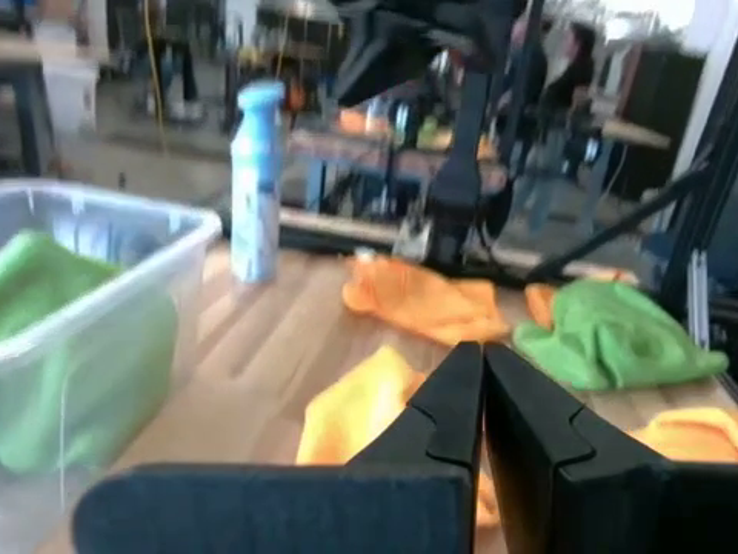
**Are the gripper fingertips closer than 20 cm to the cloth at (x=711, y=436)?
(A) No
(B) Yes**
A

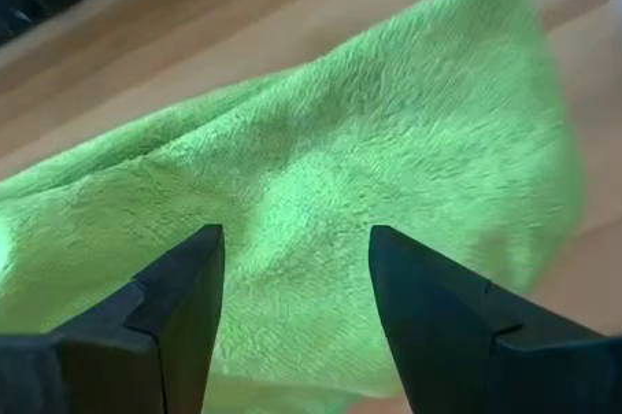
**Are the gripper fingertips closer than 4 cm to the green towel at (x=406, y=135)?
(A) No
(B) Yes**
A

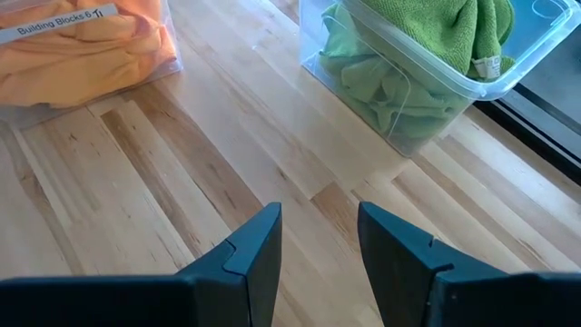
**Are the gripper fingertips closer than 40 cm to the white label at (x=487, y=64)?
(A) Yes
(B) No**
A

